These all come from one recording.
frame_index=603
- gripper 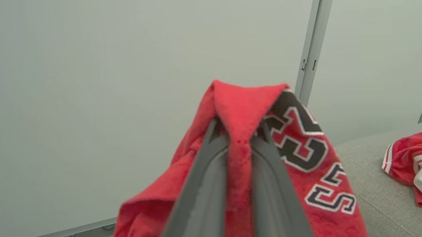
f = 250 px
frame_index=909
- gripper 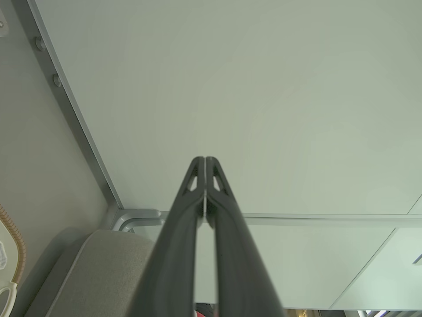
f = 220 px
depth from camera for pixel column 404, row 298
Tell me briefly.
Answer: The camera is 1160 mm from pixel column 404, row 298.
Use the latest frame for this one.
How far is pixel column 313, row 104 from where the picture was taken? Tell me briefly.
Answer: Pixel column 313, row 104 sits about 564 mm away.
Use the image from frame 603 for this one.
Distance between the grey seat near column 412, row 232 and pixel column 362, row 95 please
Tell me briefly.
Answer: I'd say 685 mm.
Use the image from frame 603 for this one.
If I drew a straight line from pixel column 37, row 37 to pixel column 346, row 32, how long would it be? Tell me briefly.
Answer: It comes to 835 mm.
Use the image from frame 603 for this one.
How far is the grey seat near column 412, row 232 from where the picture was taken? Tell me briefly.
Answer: Roughly 374 mm from the viewpoint.
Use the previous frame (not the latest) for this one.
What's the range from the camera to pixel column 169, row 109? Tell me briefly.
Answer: It's 617 mm away.
